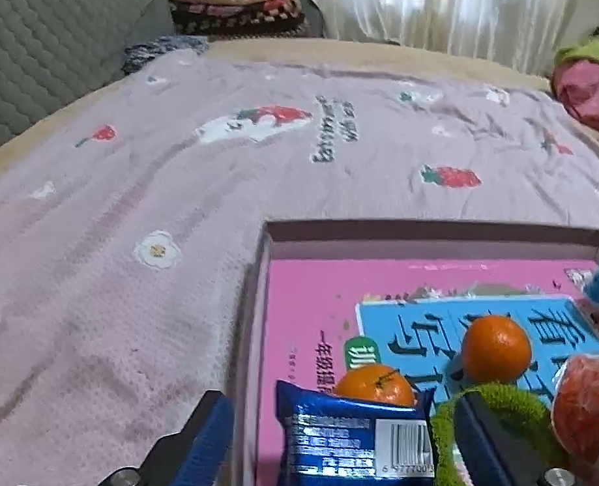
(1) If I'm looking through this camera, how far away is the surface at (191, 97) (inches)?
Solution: 25.3 inches
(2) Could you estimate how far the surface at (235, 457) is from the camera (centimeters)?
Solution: 13.9 centimeters
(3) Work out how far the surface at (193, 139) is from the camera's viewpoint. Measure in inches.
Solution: 18.7 inches
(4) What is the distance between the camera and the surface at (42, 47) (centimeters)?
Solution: 70.5 centimeters
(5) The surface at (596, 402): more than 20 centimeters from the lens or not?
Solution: no
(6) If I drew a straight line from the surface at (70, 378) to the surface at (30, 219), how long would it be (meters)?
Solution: 0.221 meters
